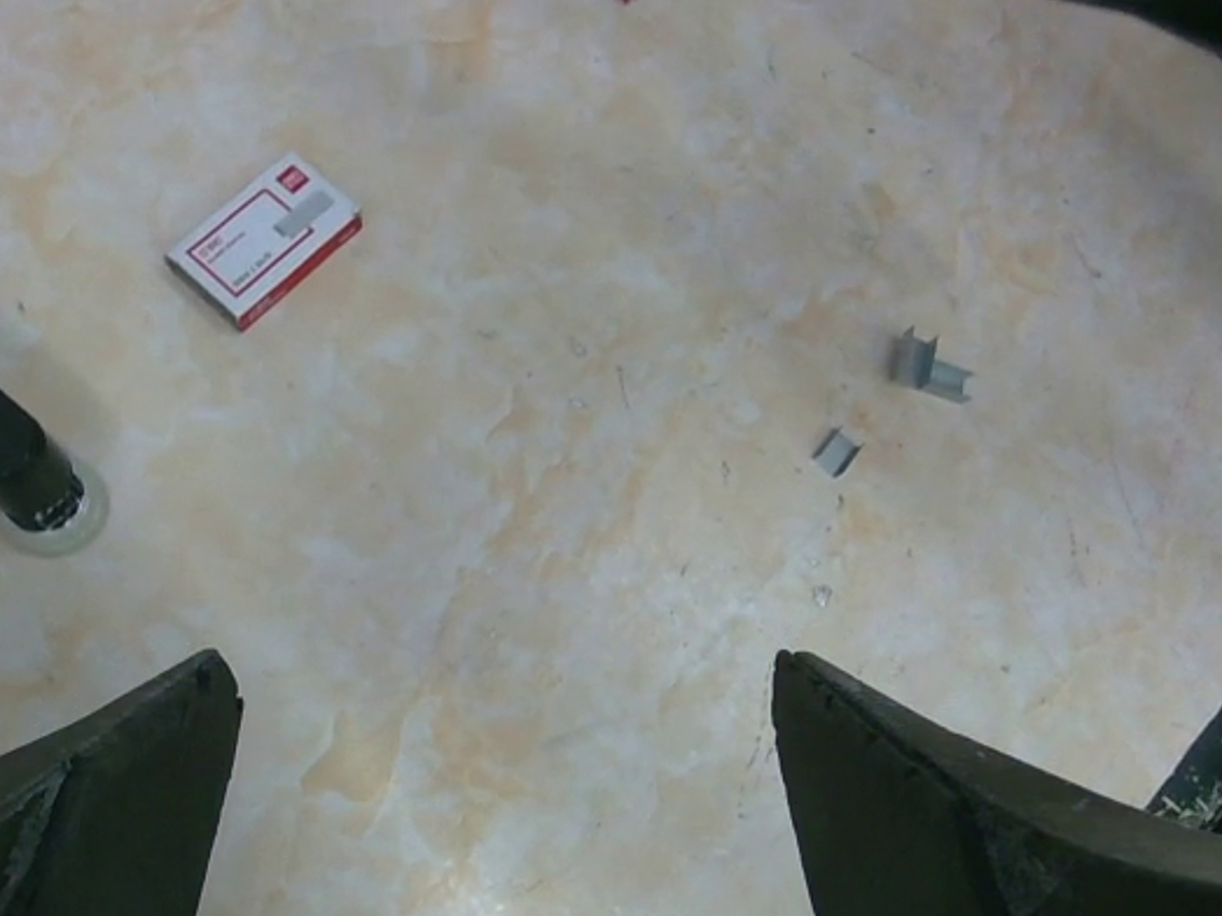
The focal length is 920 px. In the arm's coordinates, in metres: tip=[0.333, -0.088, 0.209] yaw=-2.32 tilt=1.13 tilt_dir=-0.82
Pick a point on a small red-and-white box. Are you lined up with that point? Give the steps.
Small red-and-white box: pixel (251, 253)
Spot straight below the gripper: (438, 743)
Offset right in the picture ≈ -0.077 m
Offset up in the picture ≈ 0.181 m
Picture right, in the arm's axes = (cos(yaw), sin(yaw)) = (cos(-2.32), sin(-2.32)) = (-0.681, -0.732)
Picture up, in the arm's axes = (-sin(yaw), cos(yaw)) = (0.732, -0.681)
Move = offset right × picture right + offset up × picture up = -0.077 × (-0.681, -0.732) + 0.181 × (0.732, -0.681) = (0.185, -0.067) m
Target = tip + move = (0.333, -0.088) + (0.185, -0.067) = (0.518, -0.155) m
Distance to move = √(0.185² + (-0.067)²) = 0.197 m
Lined up (within 0.02 m)? 0.197 ≥ 0.02, so no
